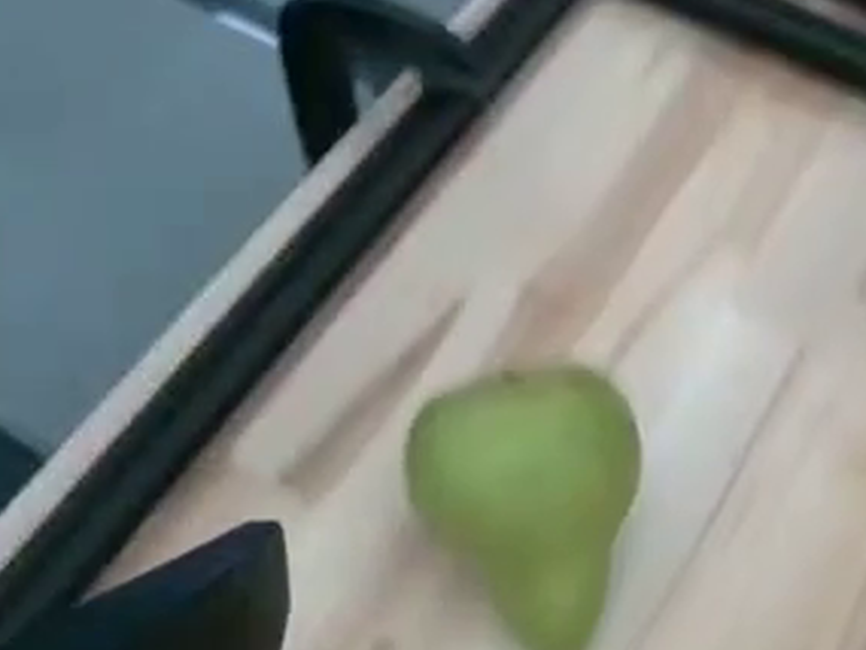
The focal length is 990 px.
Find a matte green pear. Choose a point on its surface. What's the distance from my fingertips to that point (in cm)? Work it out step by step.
Where the fingertips would meet: pixel (644, 564), depth: about 11.0 cm
Matte green pear: pixel (527, 438), depth: about 29.1 cm
Ahead = object depth - fingertip depth = 29.1 - 11.0 = 18.1 cm
Right of the fingertips: about -1.8 cm
Down from the fingertips: about -0.5 cm
Total distance = sqrt(ahead^2 + right^2 + down^2) = sqrt(18.1^2 + (-1.8)^2 + (-0.5)^2) = 18.2 cm
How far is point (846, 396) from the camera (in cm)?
38.6
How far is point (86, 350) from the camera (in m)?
1.300
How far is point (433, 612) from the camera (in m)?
0.339
